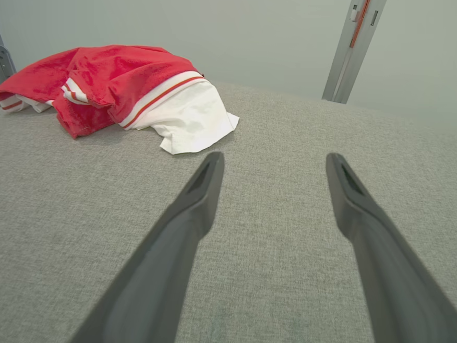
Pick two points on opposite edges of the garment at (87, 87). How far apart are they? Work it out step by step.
Real size ≈ 25.3 cm
Endpoints: (11, 76), (225, 109)
Size in the image = sqrt((225 - 11)^2 + (109 - 76)^2) = 217 px
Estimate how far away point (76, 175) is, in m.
0.225
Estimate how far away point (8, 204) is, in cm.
19.3
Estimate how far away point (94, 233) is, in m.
0.186
